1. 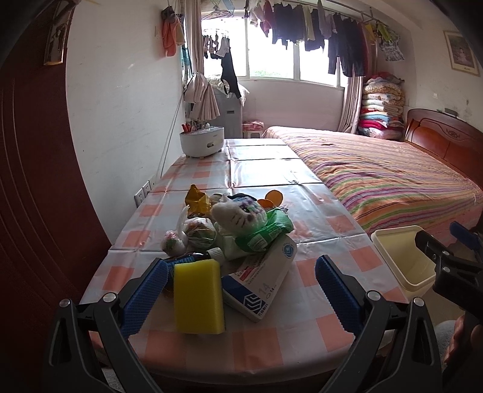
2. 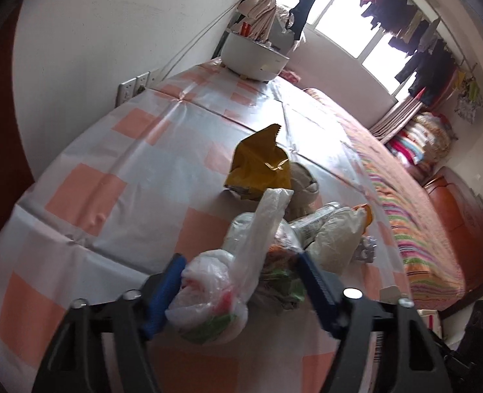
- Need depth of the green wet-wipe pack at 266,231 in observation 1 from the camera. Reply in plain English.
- Roughly 24.2 cm.
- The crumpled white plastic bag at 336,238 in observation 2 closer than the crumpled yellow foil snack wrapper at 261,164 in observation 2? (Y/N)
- Y
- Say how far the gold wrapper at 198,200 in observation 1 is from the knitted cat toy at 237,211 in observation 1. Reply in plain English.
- Straight line: 15.4 cm.
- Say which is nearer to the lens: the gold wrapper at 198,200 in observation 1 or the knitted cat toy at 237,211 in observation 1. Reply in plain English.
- It looks like the knitted cat toy is nearer.
